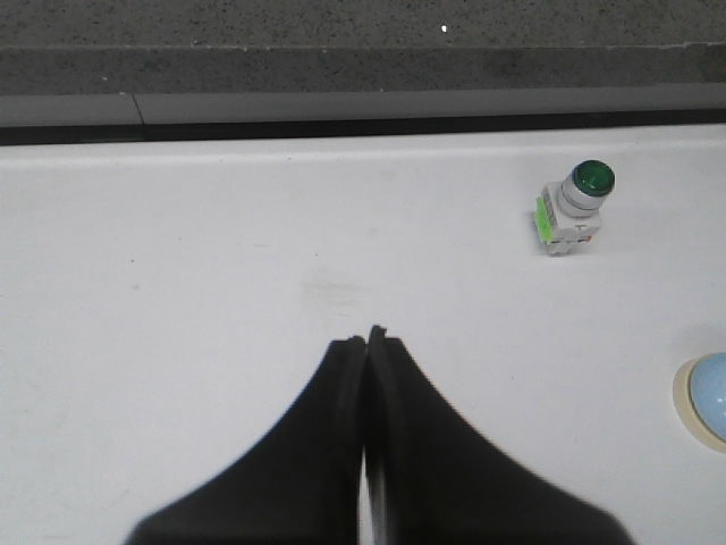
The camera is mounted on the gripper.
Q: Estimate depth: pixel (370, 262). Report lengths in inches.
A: ~15.3in
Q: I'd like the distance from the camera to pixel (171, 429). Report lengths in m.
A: ~0.325m
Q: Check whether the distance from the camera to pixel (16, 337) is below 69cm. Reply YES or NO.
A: YES
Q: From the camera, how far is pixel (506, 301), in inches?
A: ~15.1in
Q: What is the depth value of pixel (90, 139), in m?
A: ~0.414m
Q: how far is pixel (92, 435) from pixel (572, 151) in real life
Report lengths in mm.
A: ~392mm
